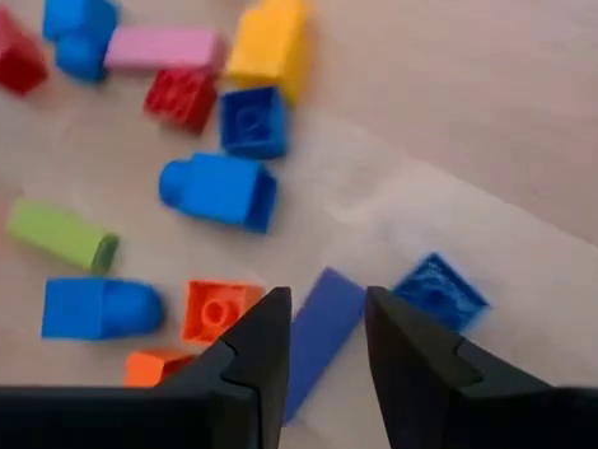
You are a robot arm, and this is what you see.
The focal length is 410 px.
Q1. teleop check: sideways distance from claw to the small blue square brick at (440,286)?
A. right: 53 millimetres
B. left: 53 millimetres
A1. A.

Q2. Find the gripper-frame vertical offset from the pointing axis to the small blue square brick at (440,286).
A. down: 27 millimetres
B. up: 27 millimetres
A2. A.

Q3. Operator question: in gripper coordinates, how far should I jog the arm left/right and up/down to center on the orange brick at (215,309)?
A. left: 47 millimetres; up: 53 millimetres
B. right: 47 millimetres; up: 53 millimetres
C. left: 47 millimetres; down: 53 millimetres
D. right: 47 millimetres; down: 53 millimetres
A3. C.

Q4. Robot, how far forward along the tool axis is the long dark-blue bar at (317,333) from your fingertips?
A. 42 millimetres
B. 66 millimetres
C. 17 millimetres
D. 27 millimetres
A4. B.

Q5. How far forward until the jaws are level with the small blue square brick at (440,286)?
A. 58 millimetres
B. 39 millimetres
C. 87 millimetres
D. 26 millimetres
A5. A.

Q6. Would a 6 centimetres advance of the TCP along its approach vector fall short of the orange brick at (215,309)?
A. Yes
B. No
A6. A.

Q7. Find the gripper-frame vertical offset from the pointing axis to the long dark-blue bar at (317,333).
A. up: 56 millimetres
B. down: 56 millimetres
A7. B.

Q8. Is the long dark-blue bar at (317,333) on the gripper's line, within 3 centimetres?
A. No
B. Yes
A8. A.

